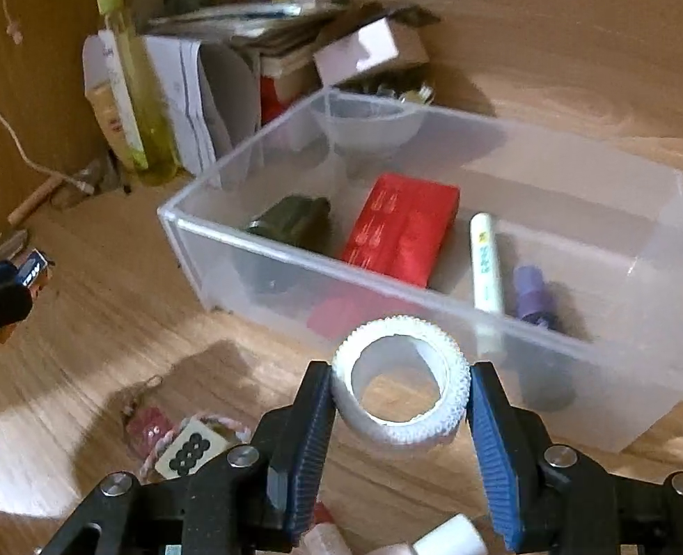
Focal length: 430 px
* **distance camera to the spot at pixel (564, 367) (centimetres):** 13.3
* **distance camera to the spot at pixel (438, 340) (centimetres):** 11.6
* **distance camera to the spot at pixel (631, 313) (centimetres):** 21.3
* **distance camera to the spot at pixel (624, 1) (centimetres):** 21.5
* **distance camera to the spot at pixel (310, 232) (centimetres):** 25.3
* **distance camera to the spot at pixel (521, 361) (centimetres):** 14.4
